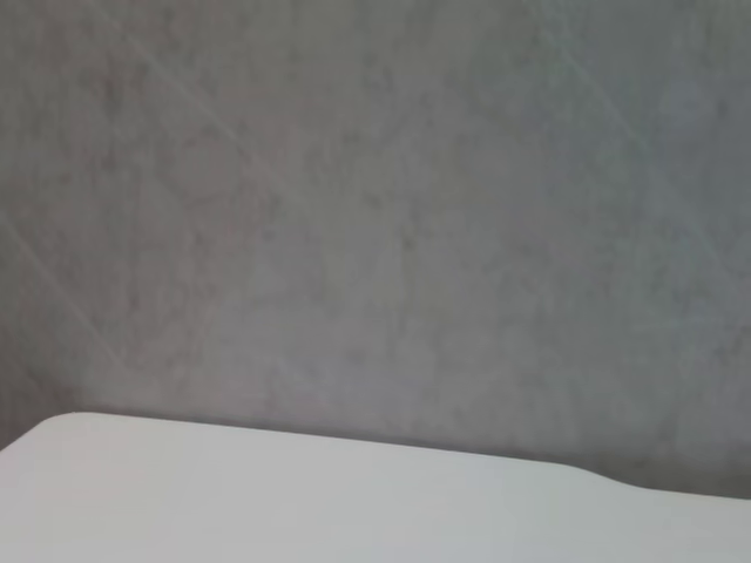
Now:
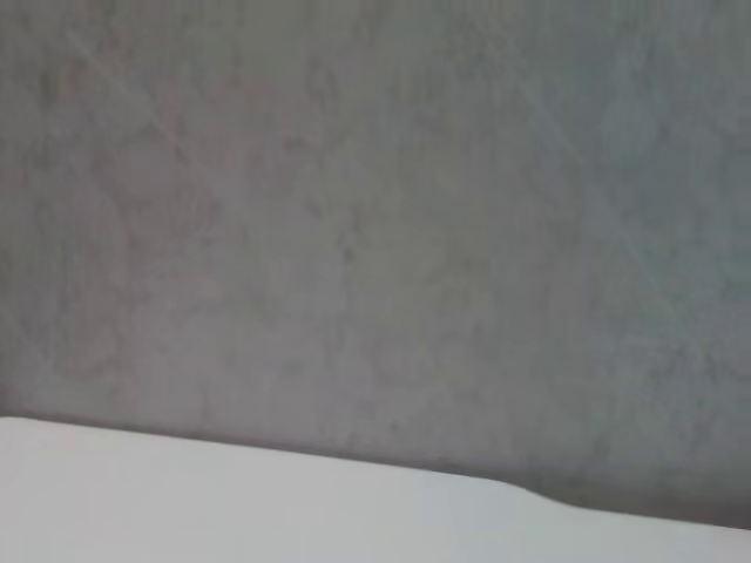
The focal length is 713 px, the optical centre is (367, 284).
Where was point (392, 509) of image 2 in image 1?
[461, 493]
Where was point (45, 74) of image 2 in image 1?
[109, 79]
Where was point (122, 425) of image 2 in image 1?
[192, 417]
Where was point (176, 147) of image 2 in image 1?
[237, 145]
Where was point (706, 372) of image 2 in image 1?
out of view
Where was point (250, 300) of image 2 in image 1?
[312, 292]
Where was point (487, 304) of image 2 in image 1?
[547, 289]
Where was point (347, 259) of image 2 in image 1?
[406, 249]
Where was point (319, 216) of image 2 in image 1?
[377, 207]
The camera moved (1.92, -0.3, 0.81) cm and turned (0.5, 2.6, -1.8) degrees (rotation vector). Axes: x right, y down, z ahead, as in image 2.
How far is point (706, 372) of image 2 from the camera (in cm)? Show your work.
In image 1: out of view, so can't triangulate
Depth ≈ 50.9 cm
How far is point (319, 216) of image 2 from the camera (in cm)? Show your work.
In image 1: (377, 207)
Lens distortion: small
Corrected for the turn = (377, 207) rotated by (-0.5, -2.6, 1.8) degrees = (347, 213)
Parallax in x = 347 - 319 = 28 px
Pixels from centre = 347 - 367 = -20 px
Depth = (focal length · move right - pixels from centre · move ahead) / parallax = (713 · 1.92 - (-20) · 0.81) / 28 = (1368.96 - (-16.2)) / 28 = 1385.16 / 28 = 49.5 cm
